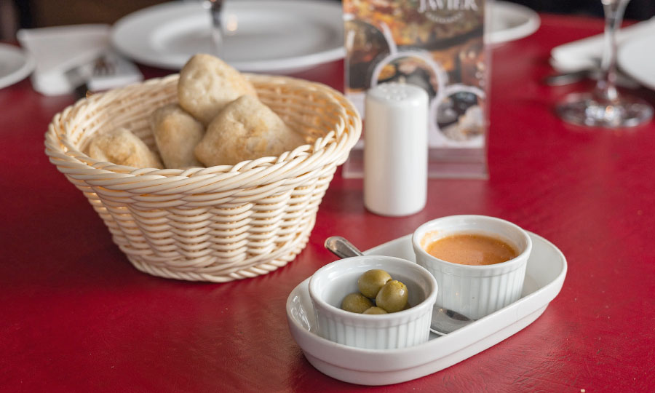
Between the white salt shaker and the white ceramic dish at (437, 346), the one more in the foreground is the white ceramic dish.
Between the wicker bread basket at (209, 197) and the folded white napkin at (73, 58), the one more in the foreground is the wicker bread basket.
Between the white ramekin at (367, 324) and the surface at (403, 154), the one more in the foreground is the white ramekin at (367, 324).
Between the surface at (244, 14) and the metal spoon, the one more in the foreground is the metal spoon.
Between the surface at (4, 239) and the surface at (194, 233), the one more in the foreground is the surface at (194, 233).
